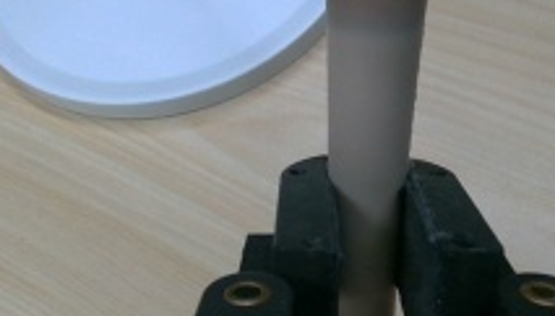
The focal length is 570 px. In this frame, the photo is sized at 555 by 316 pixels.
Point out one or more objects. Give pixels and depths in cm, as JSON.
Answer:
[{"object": "handle", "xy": [381, 27], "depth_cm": 7.2}]

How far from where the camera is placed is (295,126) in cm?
24.6

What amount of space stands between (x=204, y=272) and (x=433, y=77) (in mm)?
128

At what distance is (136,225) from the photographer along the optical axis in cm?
23.9

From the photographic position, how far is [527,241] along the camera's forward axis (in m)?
0.21

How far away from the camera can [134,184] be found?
248mm

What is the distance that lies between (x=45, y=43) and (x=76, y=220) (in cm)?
9.0

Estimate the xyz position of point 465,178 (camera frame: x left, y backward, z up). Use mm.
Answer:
(-76, -223, -8)

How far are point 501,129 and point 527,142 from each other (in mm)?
12

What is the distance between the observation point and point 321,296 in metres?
0.07

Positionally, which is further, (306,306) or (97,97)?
(97,97)

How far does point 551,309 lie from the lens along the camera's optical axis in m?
0.07

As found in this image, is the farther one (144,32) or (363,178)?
(144,32)

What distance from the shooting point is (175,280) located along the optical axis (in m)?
0.23

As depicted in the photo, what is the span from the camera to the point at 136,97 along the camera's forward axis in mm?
253

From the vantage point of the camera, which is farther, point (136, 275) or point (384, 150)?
point (136, 275)

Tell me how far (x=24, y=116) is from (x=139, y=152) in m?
0.06

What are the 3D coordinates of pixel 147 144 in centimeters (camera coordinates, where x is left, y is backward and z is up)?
(5.7, -25.5, 0.6)
